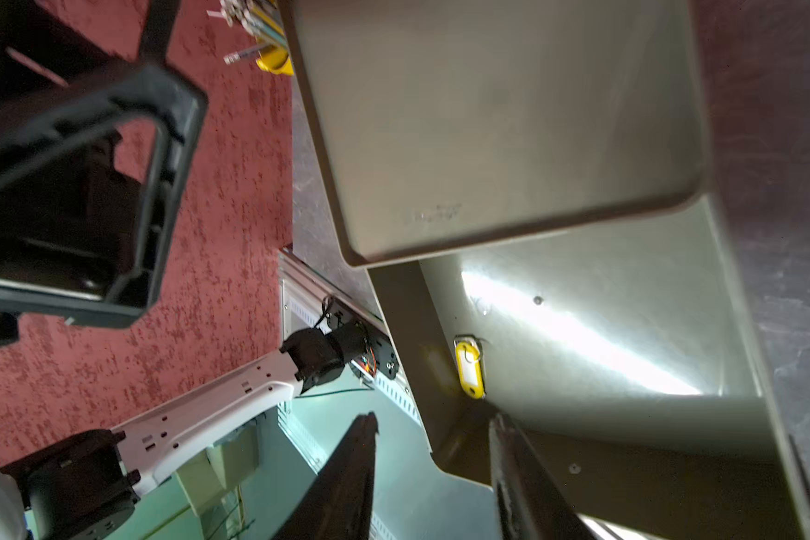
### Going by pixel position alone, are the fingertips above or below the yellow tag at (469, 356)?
Below

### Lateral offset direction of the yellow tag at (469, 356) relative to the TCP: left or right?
Right

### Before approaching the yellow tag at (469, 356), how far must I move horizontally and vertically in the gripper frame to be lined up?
Right by 3.2 centimeters and down by 9.6 centimeters

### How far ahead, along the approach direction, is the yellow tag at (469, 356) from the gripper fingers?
Approx. 13.4 centimeters

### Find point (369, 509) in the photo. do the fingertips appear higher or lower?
Higher

